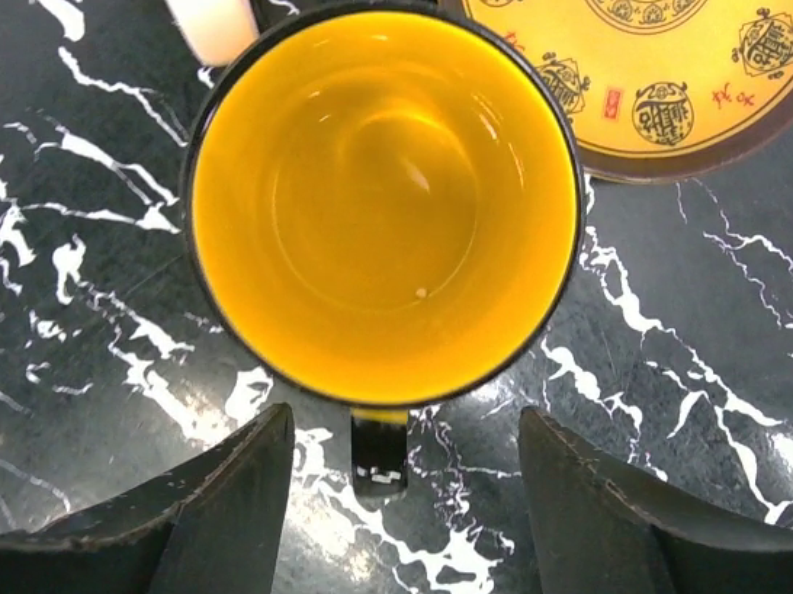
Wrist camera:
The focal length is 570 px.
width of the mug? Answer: About 3.4 in, judging by the image.
